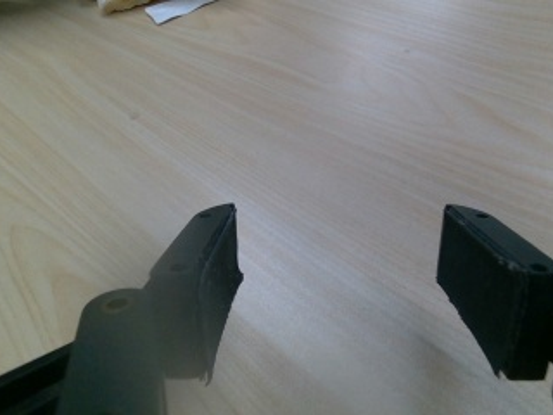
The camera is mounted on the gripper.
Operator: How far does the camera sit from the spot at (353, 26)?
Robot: 0.236m
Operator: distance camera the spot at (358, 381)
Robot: 0.115m
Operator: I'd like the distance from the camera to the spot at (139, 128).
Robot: 0.210m
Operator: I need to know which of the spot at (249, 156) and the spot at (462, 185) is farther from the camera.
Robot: the spot at (249, 156)
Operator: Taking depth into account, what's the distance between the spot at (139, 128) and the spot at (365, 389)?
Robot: 0.172m
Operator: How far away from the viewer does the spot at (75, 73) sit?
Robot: 0.258m
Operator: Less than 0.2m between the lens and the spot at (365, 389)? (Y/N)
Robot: Y
